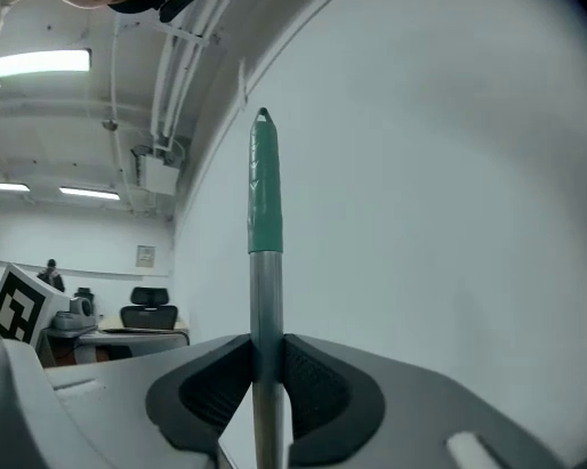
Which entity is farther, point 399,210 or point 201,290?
point 201,290

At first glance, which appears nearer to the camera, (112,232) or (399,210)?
(399,210)

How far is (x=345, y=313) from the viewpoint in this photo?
0.314 meters

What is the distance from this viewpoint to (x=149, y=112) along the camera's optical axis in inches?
65.93

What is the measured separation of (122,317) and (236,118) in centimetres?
183.1

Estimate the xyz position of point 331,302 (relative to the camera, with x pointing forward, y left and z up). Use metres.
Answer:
(0.340, -0.082, -0.140)

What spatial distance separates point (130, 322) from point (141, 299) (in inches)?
9.45

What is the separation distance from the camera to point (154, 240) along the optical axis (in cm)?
379.1

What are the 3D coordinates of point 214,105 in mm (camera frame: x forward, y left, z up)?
(1593, 833, 1477)

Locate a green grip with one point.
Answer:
[264,187]

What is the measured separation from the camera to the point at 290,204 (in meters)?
0.479

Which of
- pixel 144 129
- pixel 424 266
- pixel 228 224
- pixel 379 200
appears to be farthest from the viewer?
pixel 144 129

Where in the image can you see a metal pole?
[268, 306]

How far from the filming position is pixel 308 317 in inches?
14.76

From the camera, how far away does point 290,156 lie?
506 mm

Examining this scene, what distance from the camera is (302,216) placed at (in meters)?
0.441

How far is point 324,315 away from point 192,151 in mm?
3014

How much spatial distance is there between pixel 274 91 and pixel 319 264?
74.2 cm

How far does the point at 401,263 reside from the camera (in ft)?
0.848
